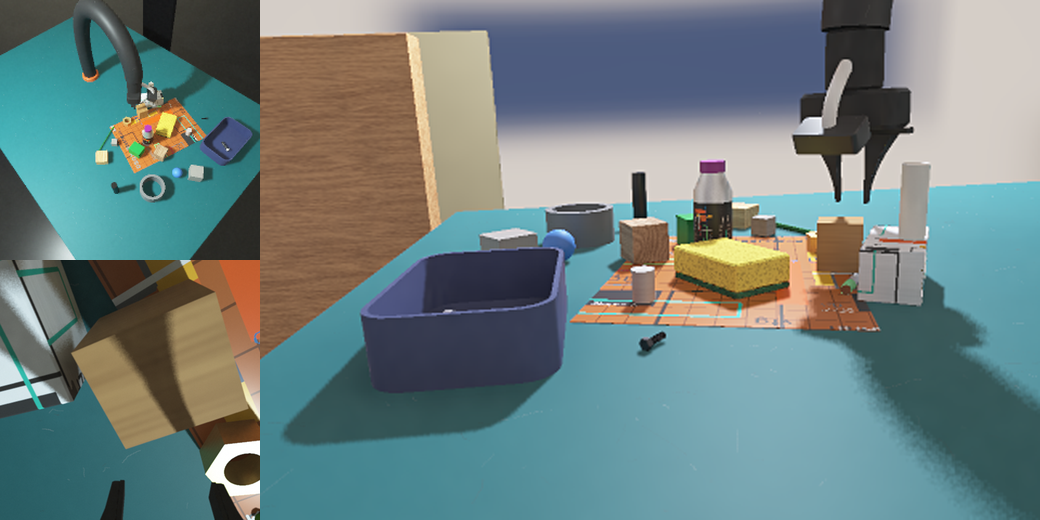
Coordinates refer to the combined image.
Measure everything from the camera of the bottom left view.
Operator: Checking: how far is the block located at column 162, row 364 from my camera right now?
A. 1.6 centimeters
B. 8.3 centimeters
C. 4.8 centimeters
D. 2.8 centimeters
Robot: B.
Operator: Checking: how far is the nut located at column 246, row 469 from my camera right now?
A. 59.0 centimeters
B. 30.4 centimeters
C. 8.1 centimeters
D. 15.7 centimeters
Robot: D.
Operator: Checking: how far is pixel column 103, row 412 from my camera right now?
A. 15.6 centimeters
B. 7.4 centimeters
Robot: A.
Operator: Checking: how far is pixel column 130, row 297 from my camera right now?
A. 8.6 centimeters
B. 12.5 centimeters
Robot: B.
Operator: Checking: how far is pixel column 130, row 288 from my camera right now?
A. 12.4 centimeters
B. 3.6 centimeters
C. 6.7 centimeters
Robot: A.
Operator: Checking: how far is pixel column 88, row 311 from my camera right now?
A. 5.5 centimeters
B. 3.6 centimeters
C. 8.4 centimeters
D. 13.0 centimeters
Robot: D.
